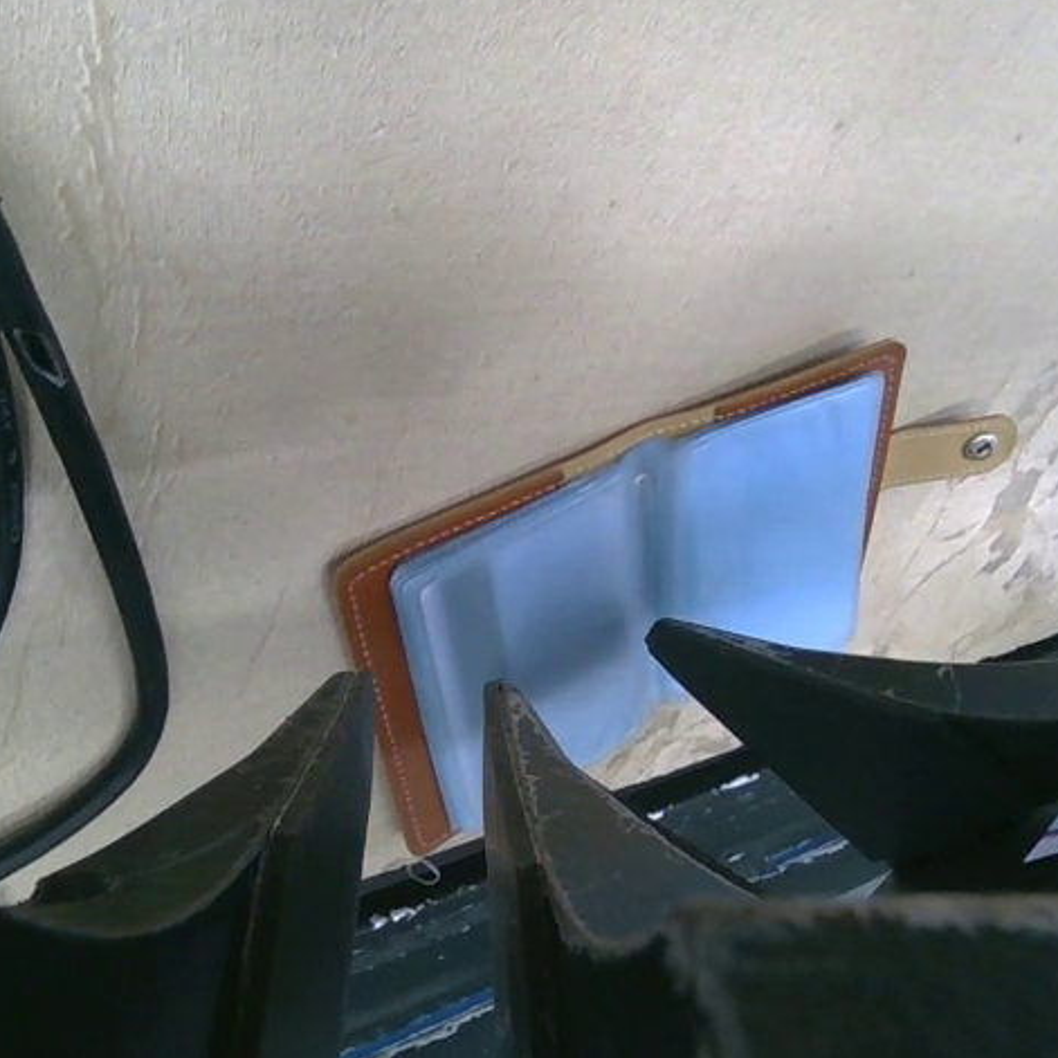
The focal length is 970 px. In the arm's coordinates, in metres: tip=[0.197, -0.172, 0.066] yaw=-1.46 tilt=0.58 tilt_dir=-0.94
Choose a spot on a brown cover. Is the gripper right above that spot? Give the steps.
Brown cover: at (360, 573)
Where the gripper would land: (286, 516)
Offset right in the image ≈ 0.013 m
Offset up in the image ≈ -0.016 m
Image right, in the arm's axes = (cos(yaw), sin(yaw)) = (cos(-1.46), sin(-1.46)) = (0.111, -0.994)
Image up, in the arm's axes = (-sin(yaw), cos(yaw)) = (0.994, 0.111)
Move = offset right × image right + offset up × image up = 0.013 × (0.111, -0.994) + (-0.016) × (0.994, 0.111) = (-0.014, -0.015) m
New position = tip + move = (0.197, -0.172) + (-0.014, -0.015) = (0.183, -0.187) m
Distance to move = √((-0.014)² + (-0.015)²) = 0.021 m
Lined up (within 0.02 m)? 0.021 ≥ 0.02, so no
